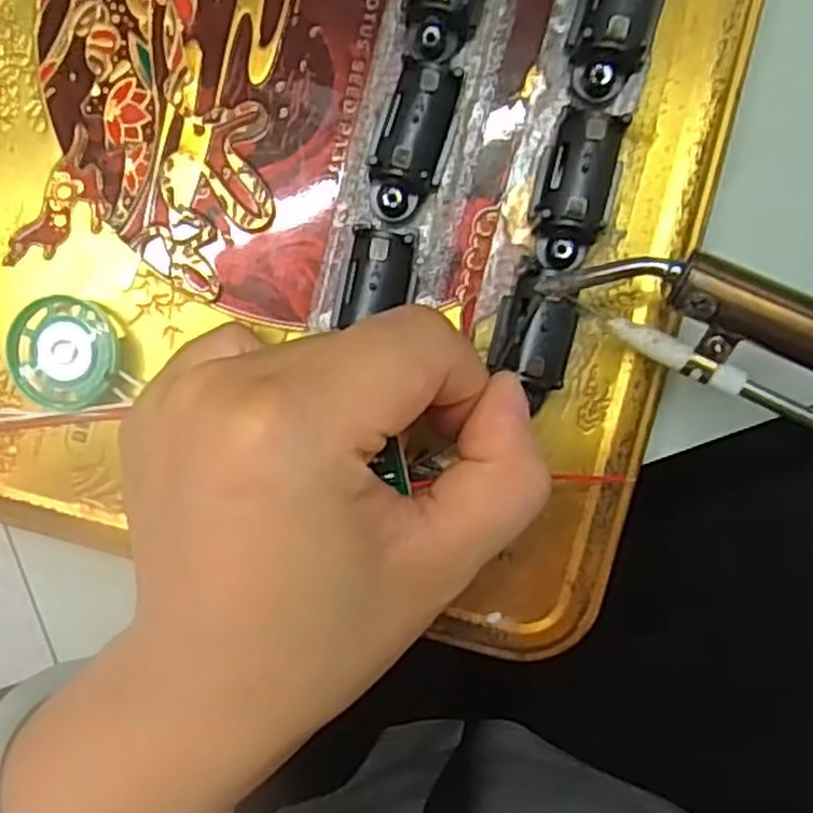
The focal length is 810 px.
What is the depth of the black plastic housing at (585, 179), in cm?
18.3
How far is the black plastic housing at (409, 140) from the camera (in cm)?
18.6
